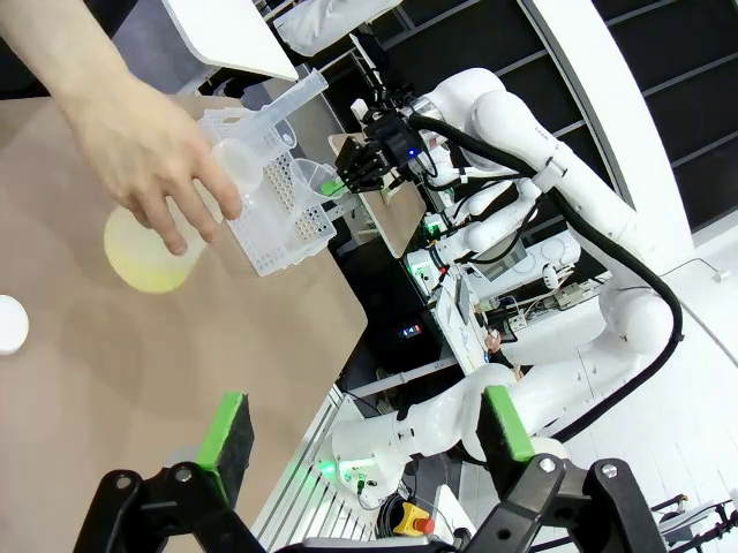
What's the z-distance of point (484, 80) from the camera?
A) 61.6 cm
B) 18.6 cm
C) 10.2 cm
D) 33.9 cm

A

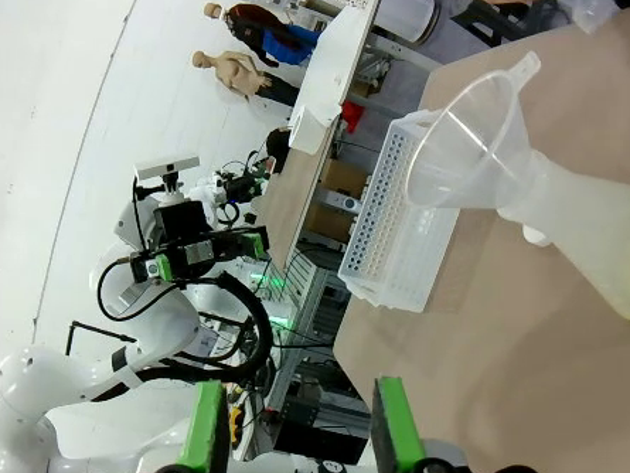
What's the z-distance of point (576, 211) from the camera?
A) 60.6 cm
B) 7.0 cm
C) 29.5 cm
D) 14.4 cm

C

